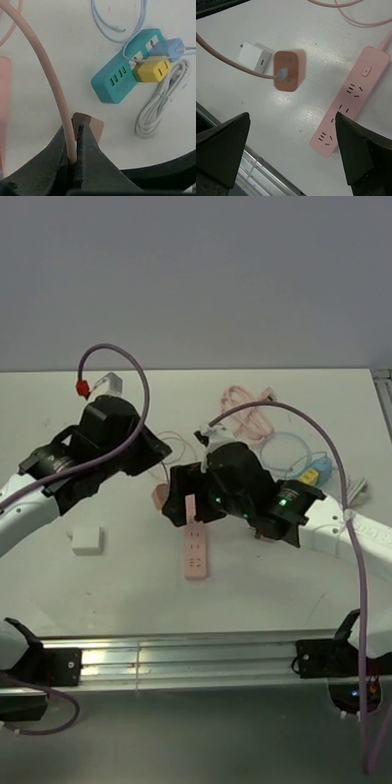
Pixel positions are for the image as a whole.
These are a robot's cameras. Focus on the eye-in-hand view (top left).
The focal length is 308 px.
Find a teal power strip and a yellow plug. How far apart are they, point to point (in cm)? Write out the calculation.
Teal power strip: at (123, 72), depth ≈ 48.1 cm
Yellow plug: at (153, 68), depth ≈ 45.9 cm
Gap across the image ≈ 4.2 cm
Depth gap = 48.1 - 45.9 = 2.2 cm
Straight-line distance = √(gap across the image² + depth gap²) = √(4.2² + 2.2²) = 4.7 cm
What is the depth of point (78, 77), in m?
0.458
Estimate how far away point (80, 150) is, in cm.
10.6
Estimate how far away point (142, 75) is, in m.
0.479
